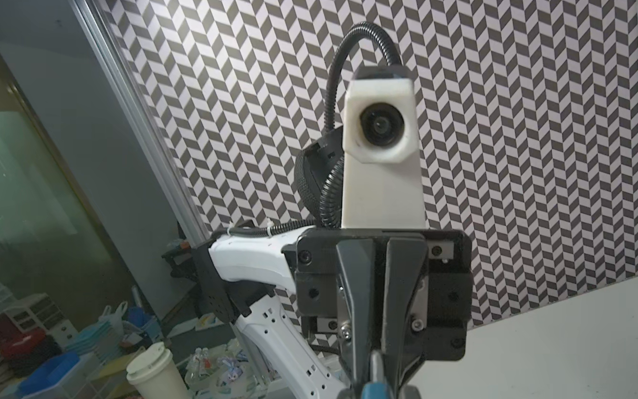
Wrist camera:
The nearer to the camera, of the surface at (622, 31) and the surface at (431, 257), is the surface at (431, 257).
The range from the camera to the surface at (248, 195) is 0.723m.
In camera coordinates, the surface at (429, 77) has a depth of 0.631m.
The surface at (431, 9) appears at a camera distance of 0.605m.
